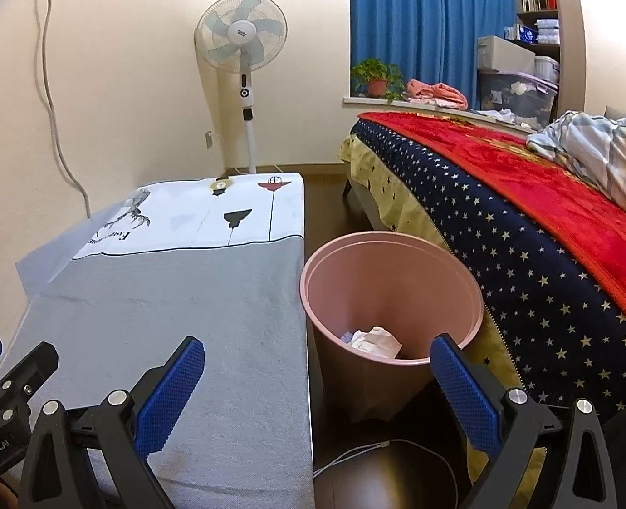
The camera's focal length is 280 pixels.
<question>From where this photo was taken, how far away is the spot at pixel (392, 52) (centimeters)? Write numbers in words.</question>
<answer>One hundred seventy-seven centimetres</answer>
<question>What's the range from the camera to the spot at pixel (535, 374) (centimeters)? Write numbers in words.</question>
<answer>Twenty centimetres</answer>
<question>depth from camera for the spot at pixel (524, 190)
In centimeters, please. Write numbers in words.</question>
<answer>Thirty centimetres</answer>
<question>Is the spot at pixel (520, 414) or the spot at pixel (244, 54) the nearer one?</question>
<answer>The spot at pixel (520, 414)</answer>
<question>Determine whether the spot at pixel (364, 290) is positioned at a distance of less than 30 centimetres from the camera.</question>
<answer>No</answer>
